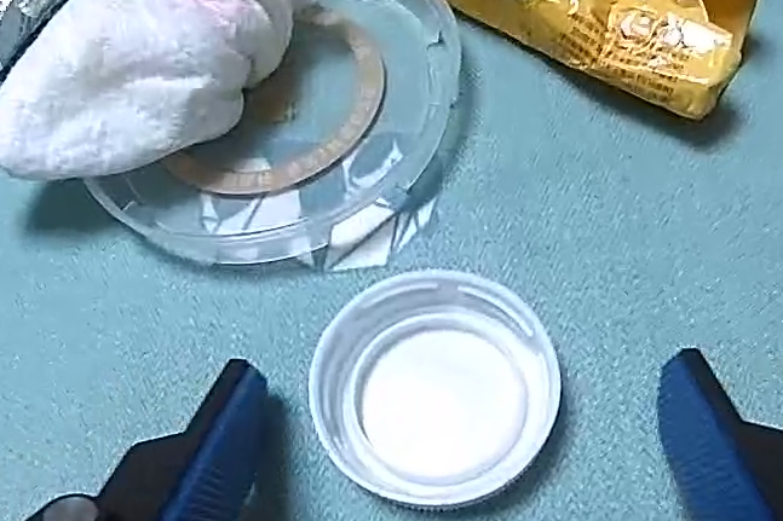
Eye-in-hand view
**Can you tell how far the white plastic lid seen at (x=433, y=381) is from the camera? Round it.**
5 in

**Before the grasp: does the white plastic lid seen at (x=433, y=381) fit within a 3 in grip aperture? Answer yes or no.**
Yes

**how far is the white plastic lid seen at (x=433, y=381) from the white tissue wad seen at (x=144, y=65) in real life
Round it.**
3 in

